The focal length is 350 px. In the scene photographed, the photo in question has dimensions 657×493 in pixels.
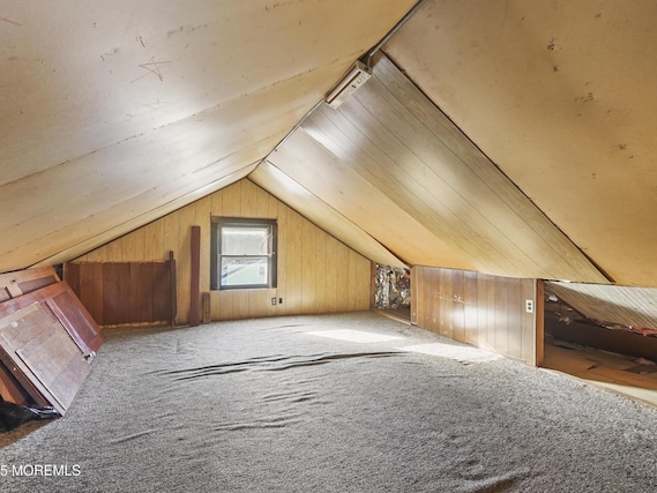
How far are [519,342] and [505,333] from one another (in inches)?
6.5

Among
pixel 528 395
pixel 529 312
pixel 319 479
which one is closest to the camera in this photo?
pixel 319 479

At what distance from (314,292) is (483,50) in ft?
14.7

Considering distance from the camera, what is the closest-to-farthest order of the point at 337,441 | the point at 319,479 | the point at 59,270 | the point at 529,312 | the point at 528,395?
the point at 319,479, the point at 337,441, the point at 528,395, the point at 529,312, the point at 59,270

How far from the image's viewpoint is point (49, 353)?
2.51m

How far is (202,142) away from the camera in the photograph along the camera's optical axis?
1936 millimetres

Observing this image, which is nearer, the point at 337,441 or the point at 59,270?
the point at 337,441

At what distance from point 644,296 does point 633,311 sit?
1.49 feet

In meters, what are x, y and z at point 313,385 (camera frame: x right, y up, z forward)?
(-0.11, -1.03, 2.60)

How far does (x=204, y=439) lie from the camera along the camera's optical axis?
1.85 m

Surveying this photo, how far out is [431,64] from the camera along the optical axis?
5.13ft

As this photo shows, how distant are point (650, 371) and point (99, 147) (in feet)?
14.0

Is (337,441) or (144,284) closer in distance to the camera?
(337,441)

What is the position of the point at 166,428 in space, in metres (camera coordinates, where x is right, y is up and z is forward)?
(-0.90, -1.02, 1.96)

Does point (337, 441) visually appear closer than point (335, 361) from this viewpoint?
Yes

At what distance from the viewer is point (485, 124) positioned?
1711 mm

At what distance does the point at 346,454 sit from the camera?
1708 millimetres

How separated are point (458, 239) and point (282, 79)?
7.28 feet

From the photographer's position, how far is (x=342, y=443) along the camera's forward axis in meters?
1.80

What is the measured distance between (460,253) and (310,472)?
2.52 metres

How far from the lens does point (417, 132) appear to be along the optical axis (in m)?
2.09

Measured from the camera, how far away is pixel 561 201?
1876 millimetres

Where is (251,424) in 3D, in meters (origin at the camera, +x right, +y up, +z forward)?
(-0.44, -1.02, 2.01)
